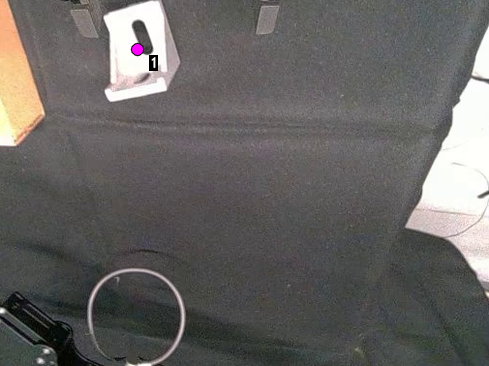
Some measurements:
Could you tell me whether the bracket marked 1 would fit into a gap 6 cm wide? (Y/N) Y
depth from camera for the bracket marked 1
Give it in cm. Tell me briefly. Looks like 22.9 cm.
